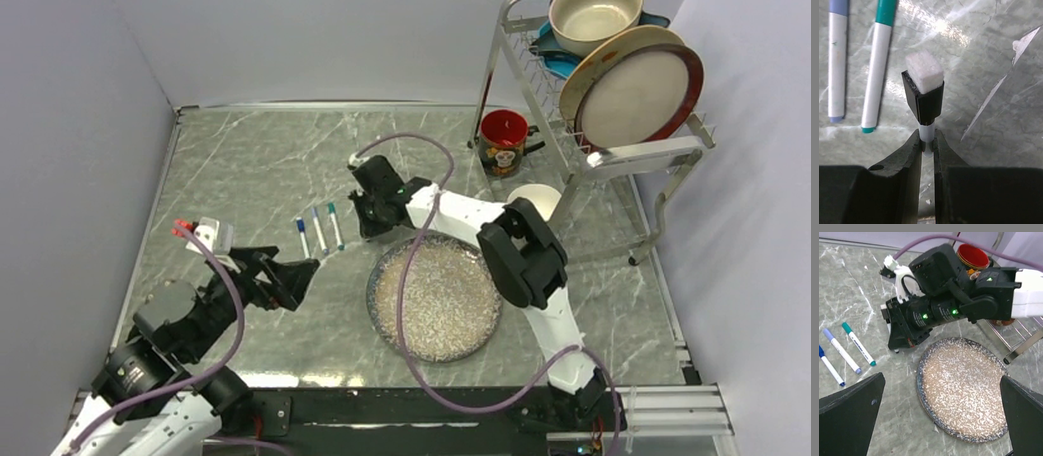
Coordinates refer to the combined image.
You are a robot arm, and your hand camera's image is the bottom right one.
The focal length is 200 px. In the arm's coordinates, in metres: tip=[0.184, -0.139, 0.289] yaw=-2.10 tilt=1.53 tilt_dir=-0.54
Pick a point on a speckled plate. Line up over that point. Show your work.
Speckled plate: pixel (961, 390)
Going straight down, the gripper lands at: (881, 450)
Offset right in the picture ≈ 0.153 m
Offset up in the picture ≈ 0.146 m
Picture right, in the arm's axes = (cos(yaw), sin(yaw)) = (cos(-2.10), sin(-2.10)) = (-0.505, -0.863)
Picture up, in the arm's axes = (-sin(yaw), cos(yaw)) = (0.863, -0.505)
Move = offset right × picture right + offset up × picture up = 0.153 × (-0.505, -0.863) + 0.146 × (0.863, -0.505) = (0.049, -0.206) m
Target = tip + move = (0.184, -0.139) + (0.049, -0.206) = (0.233, -0.345) m
Distance to move = √(0.049² + (-0.206)²) = 0.212 m
Lined up already (within 0.02 m)? 0.212 ≥ 0.02, so no
